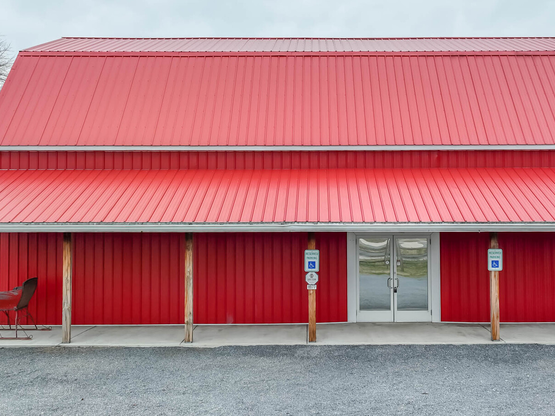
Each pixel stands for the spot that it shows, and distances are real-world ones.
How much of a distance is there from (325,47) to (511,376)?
1013 cm

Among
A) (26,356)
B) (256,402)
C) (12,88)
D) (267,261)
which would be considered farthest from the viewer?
(12,88)

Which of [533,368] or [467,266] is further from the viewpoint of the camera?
[467,266]

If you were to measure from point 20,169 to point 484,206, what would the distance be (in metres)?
10.1

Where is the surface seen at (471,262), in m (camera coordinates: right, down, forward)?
(4.29, 1.20, 9.75)

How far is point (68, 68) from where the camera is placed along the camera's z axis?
12194mm

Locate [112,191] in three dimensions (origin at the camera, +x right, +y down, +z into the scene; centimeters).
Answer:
(-333, -34, 970)

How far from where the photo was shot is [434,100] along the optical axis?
10.9 meters

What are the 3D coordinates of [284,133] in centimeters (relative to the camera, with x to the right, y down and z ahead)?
(20, -174, 1064)

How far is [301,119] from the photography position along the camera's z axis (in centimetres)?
1087

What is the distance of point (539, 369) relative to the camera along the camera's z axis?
698cm

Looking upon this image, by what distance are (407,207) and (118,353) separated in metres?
5.99

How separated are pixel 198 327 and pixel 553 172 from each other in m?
8.58

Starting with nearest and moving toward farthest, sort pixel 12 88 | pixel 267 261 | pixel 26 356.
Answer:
1. pixel 26 356
2. pixel 267 261
3. pixel 12 88

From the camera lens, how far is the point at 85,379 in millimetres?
7261

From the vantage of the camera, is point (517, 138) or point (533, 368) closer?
point (533, 368)

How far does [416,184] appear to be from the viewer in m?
9.54

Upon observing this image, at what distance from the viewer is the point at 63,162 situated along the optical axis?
10854 mm

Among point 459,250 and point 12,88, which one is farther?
point 12,88

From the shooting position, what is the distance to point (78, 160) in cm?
1082

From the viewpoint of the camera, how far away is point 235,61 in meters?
12.1

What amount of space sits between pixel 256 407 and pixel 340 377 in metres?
1.57

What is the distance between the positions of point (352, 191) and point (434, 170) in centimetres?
218
